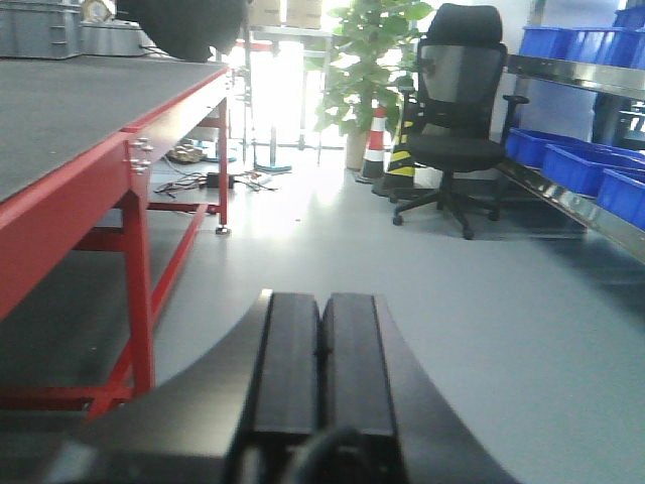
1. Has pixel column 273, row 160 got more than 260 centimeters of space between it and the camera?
Yes
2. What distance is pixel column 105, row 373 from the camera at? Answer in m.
1.417 meters from the camera.
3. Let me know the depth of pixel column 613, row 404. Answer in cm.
Depth: 144.0 centimeters.
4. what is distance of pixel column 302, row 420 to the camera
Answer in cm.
Estimated at 8.3 centimeters.
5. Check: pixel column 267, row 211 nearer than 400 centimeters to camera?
Yes
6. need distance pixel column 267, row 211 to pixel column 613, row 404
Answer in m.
Looks like 1.804 meters.
